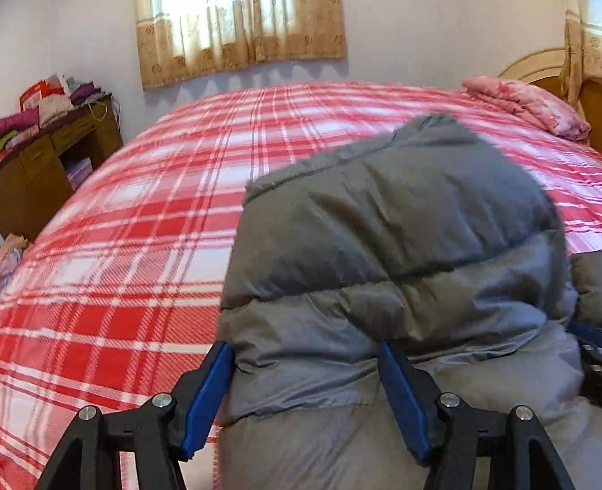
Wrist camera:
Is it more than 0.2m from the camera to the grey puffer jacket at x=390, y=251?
no
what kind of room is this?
it looks like a bedroom.
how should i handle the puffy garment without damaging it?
grip it gently by the fabric and avoid pulling hard on the seams.
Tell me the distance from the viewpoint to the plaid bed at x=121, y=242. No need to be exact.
0.26m
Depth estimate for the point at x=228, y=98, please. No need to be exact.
0.93m
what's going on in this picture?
two black and blue grippers are at a puffy grey garment in front of a red and white plaid-covered bed, with a desk and curtains in the background.
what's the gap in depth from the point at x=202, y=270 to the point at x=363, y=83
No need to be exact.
0.85m
